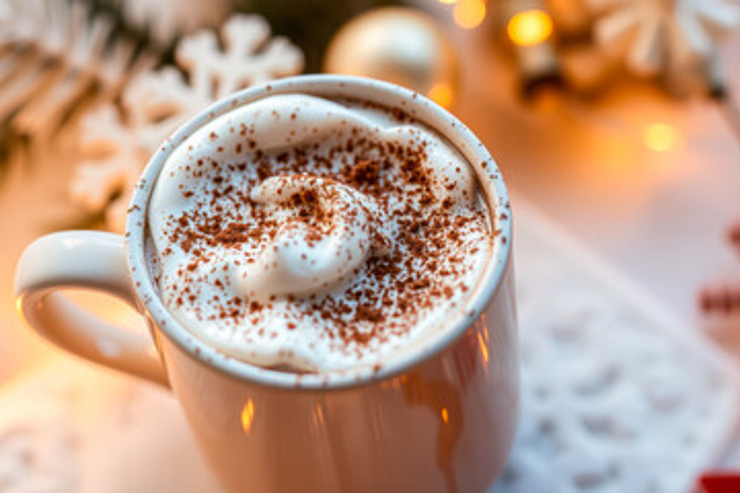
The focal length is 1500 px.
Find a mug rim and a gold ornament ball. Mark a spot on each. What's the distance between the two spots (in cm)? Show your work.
Mug rim: at (327, 91), depth ≈ 34.1 cm
Gold ornament ball: at (397, 52), depth ≈ 46.2 cm
Offset across the image ≈ 2.7 cm
Depth offset = 46.2 − 34.1 = 12.1 cm
Straight-line distance = √(offset across the image² + depth offset²) = √(2.7² + 12.1²) = 12.4 cm
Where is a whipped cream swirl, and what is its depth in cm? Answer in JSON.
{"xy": [317, 235], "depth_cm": 31.3}
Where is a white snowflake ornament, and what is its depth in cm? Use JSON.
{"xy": [171, 107], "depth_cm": 44.6}
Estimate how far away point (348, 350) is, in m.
0.308
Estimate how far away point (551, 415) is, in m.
0.436
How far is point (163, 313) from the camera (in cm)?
30.6
